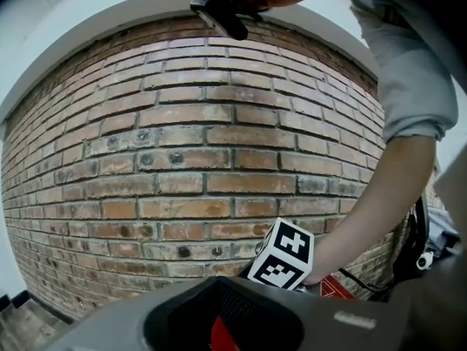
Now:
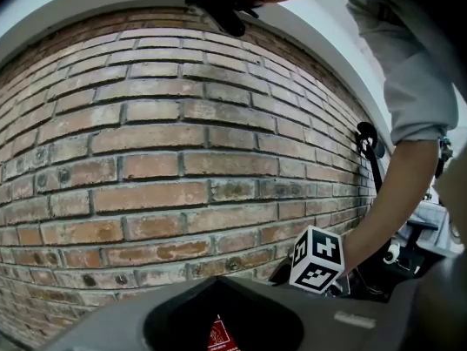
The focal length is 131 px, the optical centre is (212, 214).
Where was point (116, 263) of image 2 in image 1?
[217, 236]
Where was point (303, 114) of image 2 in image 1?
[358, 126]
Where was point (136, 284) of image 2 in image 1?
[228, 256]
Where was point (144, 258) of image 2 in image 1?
[242, 233]
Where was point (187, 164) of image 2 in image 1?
[283, 161]
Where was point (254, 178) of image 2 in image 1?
[325, 178]
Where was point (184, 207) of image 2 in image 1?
[279, 195]
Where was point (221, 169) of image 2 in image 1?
[305, 168]
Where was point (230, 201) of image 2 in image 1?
[309, 194]
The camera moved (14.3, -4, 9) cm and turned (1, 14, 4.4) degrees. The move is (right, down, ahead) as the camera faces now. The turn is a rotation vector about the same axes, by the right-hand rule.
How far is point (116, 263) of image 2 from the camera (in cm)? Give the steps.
Match in image 1: (217, 236)
Lens distortion: too large to triangulate
Depth by eye ≈ 23.6 cm
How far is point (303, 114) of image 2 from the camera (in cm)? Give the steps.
Match in image 1: (358, 126)
Lens distortion: too large to triangulate
Depth by eye ≈ 31.3 cm
